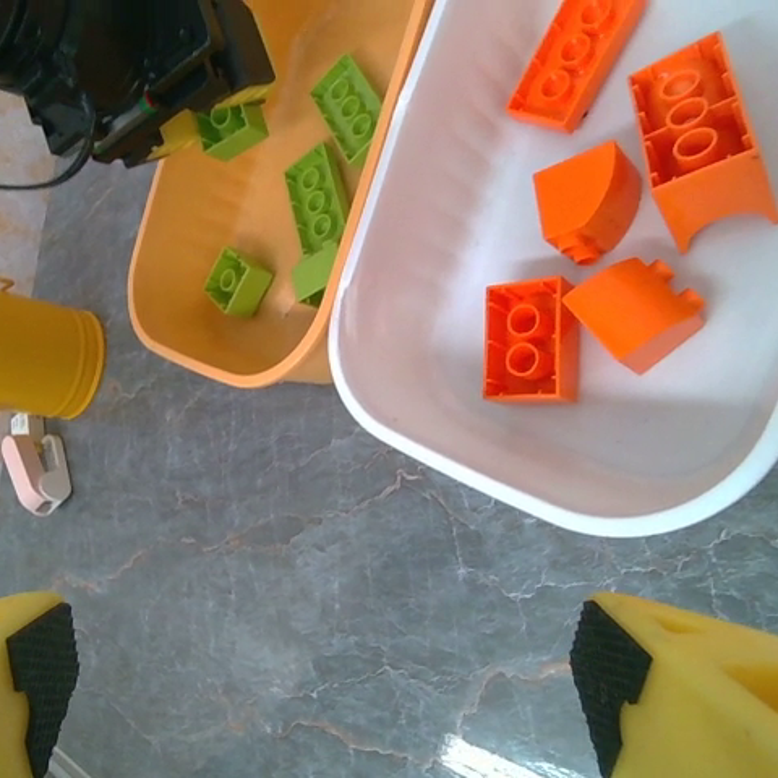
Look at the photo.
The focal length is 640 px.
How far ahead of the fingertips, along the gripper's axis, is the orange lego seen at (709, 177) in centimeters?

14.3

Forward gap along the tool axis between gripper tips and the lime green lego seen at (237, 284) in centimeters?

29.0

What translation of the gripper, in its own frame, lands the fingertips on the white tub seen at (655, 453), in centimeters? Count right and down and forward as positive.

[12.3, 5.3, 13.0]

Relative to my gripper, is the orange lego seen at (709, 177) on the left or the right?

right

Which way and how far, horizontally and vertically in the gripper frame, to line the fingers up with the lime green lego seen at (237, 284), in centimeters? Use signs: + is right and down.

[-4.9, 3.7]

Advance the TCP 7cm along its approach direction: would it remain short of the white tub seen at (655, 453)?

yes

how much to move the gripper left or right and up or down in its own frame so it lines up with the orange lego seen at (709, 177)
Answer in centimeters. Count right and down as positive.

[12.5, -4.4]

